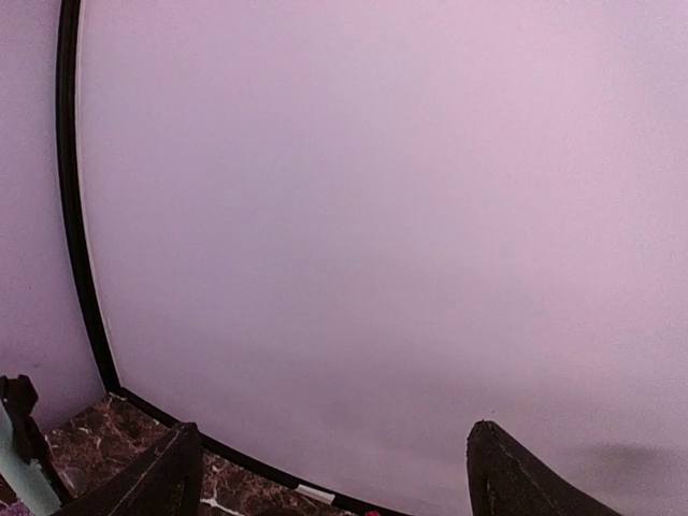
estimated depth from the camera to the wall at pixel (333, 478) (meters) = 0.489
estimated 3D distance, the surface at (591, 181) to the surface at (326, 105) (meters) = 0.254
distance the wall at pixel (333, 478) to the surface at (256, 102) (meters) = 0.522
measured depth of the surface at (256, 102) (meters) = 0.365
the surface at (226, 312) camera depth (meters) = 0.471
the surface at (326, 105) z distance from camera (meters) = 0.336
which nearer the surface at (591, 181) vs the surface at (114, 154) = surface at (591, 181)
